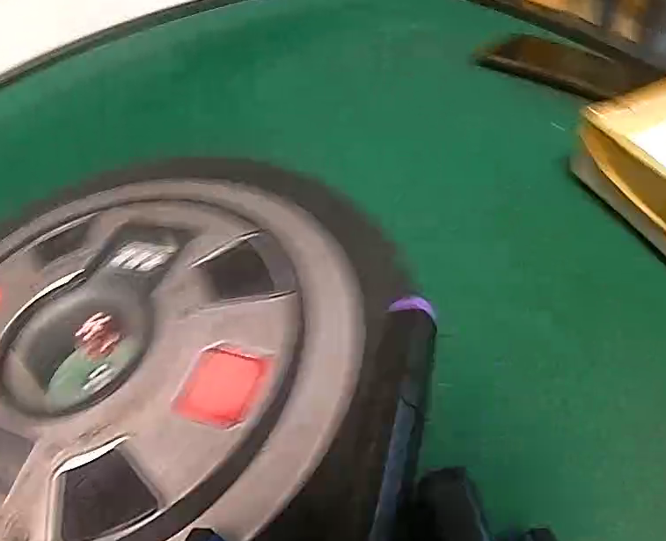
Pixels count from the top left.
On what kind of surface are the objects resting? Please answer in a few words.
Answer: A flat green surface
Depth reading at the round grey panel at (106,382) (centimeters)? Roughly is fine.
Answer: Around 16 cm.
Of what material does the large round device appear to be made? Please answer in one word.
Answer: Plastic
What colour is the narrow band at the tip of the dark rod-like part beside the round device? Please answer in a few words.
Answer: It is purple.
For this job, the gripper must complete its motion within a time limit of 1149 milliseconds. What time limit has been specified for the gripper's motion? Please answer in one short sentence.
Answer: The specified time limit is 1149 milliseconds.
